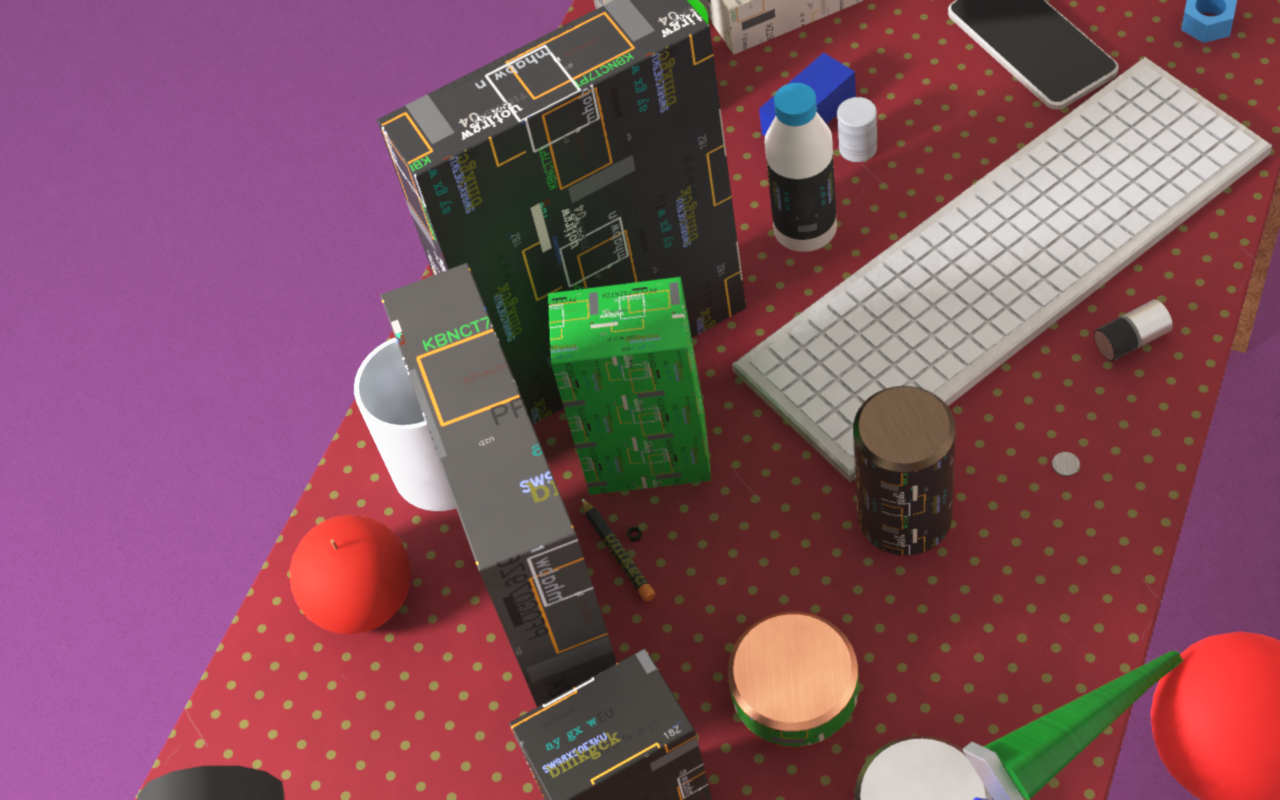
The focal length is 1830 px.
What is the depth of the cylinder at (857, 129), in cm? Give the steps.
Physical size ≈ 5.1 cm
Opposite edges: (856, 97), (859, 161)
Apparent size = √((859 - 856)² + (161 - 97)²) = 64 px
Distance from the camera = focal length · physical size / apparent size = 1830 · 5.1 / 64 = 145.8 cm
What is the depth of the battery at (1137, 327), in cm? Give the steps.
Physical size ≈ 5.6 cm
Opposite edges: (1098, 348), (1167, 312)
Apparent size = √((1167 - 1098)² + (348 - 312)²) = 78 px
Distance from the camera = focal length · physical size / apparent size = 1830 · 5.6 / 78 = 131.4 cm
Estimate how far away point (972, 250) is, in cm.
138.8
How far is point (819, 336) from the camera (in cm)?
136.3
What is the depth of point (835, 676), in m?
1.191
